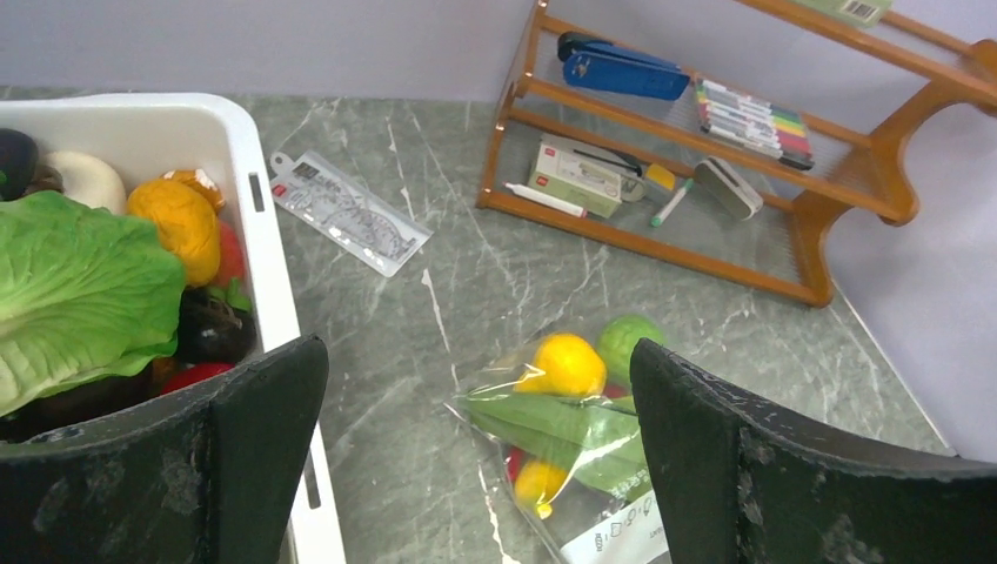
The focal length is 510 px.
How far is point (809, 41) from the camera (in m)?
0.75
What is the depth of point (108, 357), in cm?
29.4
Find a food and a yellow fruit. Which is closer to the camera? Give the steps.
Food: at (164, 200), depth ≈ 36.5 cm
Yellow fruit: at (566, 373), depth ≈ 44.4 cm
Compare the depths: 36.5 < 44.4
Closer to the camera: food
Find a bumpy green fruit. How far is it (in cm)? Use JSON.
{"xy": [628, 322], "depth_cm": 50.0}
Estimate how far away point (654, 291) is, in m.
0.63
